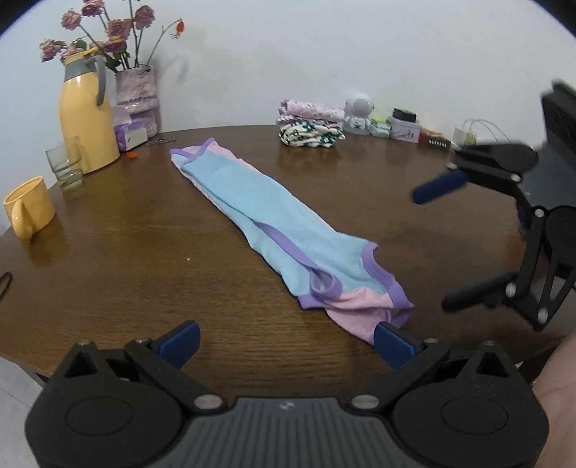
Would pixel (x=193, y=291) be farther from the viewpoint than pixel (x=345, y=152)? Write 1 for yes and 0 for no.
0
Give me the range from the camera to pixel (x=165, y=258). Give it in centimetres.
26.9
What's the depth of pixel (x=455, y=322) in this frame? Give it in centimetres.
21.5
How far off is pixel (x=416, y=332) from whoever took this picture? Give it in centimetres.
20.8
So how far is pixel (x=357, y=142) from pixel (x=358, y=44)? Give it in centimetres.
35.2
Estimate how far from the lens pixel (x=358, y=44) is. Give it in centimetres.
59.5
